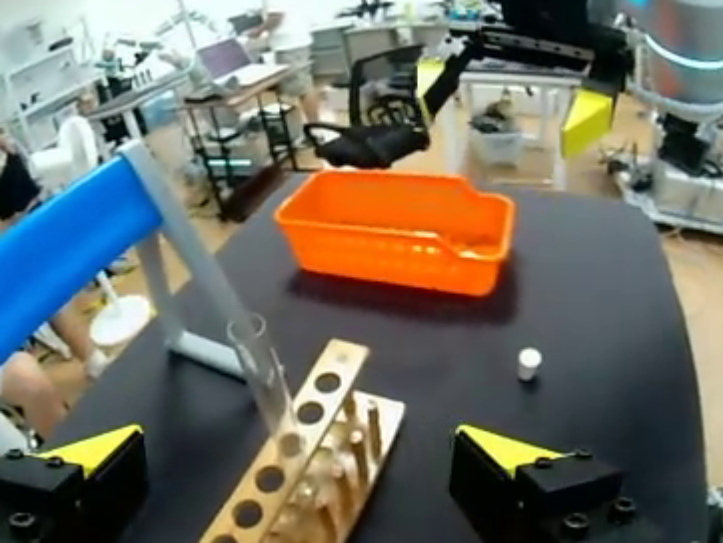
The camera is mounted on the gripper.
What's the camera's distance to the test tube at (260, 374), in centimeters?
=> 22.1
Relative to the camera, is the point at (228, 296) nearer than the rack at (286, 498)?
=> No.
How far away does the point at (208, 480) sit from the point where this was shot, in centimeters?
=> 34.5
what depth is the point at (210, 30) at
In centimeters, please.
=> 287.9
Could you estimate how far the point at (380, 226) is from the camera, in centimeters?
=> 64.3
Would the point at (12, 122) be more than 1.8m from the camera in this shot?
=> Yes.
